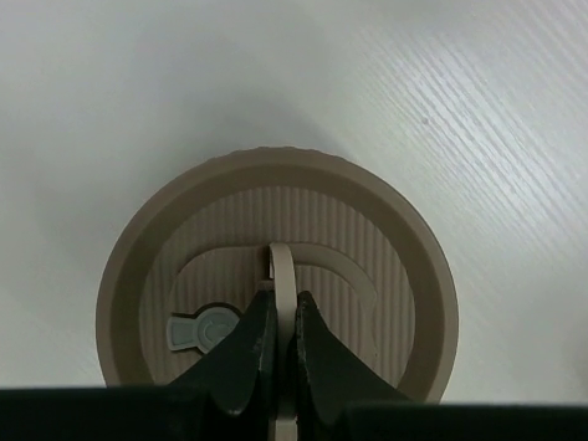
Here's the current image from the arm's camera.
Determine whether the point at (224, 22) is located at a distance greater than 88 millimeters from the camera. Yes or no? Yes.
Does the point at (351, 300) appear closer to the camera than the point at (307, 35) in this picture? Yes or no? Yes.
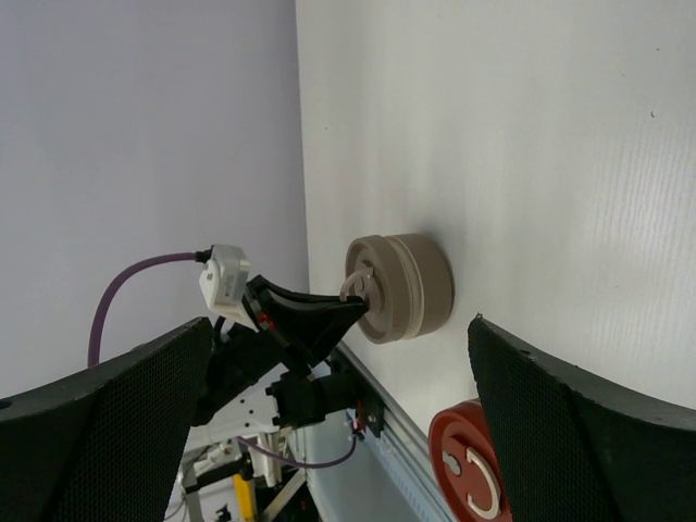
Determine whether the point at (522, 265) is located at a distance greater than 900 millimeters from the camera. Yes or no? No.
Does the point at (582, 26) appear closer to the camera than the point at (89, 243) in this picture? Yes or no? Yes.
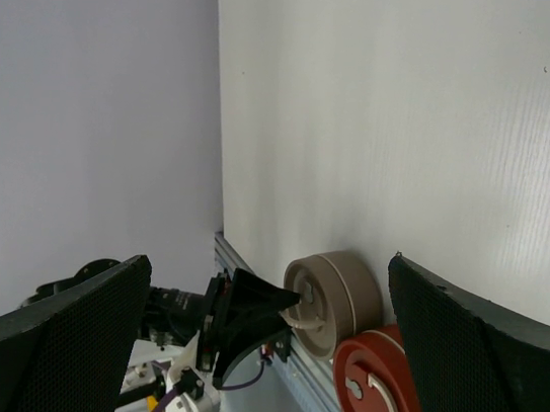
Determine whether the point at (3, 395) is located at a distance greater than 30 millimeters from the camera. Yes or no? Yes.
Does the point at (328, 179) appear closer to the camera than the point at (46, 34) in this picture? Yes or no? Yes.
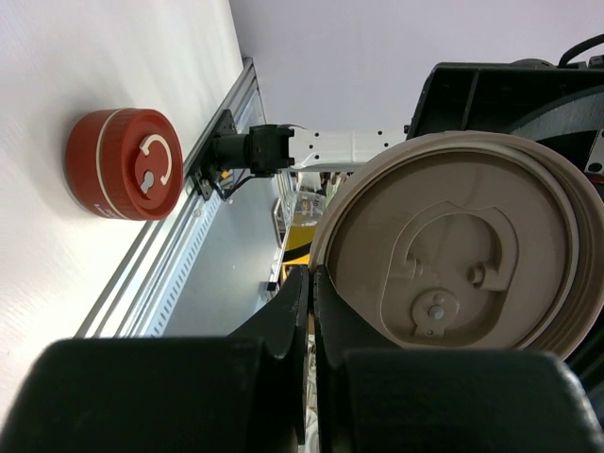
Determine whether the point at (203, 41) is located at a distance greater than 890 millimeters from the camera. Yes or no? No.
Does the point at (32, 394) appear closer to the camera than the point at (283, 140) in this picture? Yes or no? Yes.
